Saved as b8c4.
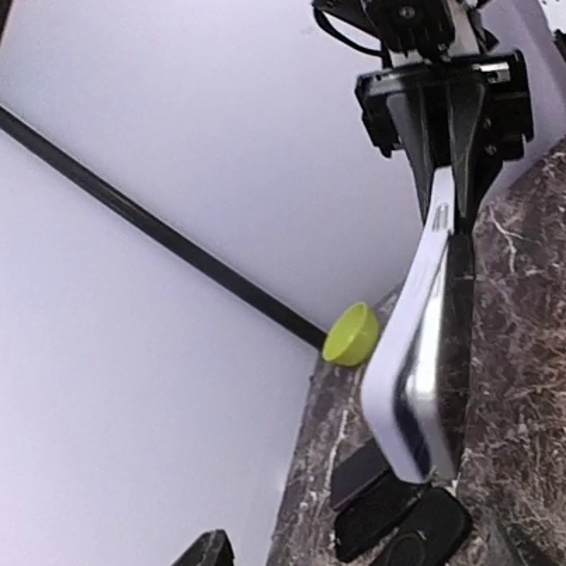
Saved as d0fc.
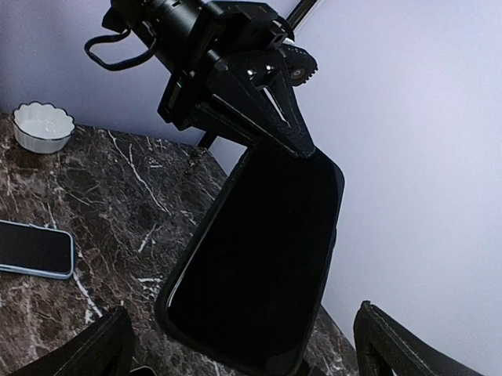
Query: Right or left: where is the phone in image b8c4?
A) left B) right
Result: B
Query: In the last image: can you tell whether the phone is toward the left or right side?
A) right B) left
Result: B
